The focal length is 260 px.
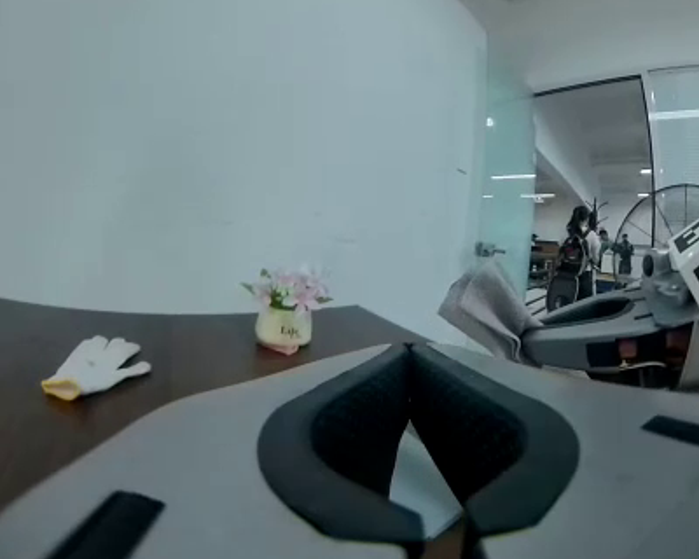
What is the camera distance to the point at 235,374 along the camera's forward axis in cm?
50.1

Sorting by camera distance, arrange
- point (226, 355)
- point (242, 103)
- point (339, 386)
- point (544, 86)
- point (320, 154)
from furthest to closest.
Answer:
point (544, 86), point (320, 154), point (242, 103), point (226, 355), point (339, 386)

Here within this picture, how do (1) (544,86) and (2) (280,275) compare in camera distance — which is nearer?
(2) (280,275)

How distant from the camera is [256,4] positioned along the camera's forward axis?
56.5cm

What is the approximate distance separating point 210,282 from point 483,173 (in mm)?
1434

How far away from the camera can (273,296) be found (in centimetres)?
58.3

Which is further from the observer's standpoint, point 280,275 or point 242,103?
point 242,103

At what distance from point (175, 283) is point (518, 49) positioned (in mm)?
2991

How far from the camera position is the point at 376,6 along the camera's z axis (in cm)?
75.6

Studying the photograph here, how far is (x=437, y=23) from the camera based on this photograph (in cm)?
94.7

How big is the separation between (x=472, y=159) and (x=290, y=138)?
1052 millimetres

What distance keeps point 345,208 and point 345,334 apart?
44.1 cm

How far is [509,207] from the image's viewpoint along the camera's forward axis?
1500mm

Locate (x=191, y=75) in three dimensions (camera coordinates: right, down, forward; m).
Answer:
(-0.474, -0.524, 0.569)

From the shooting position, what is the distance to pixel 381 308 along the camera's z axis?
110.4cm

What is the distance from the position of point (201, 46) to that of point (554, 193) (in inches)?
167.53

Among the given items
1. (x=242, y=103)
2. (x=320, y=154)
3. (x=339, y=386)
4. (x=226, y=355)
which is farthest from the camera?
(x=320, y=154)

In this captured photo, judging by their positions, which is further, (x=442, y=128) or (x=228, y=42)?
(x=442, y=128)

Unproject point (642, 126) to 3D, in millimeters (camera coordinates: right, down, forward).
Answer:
(2265, -1089, 1038)

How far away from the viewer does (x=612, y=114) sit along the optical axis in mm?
1311

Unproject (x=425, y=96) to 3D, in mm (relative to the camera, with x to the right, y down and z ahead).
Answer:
(332, -855, 1012)

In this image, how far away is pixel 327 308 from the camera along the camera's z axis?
96.4 cm

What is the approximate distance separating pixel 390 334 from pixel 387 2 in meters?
1.379
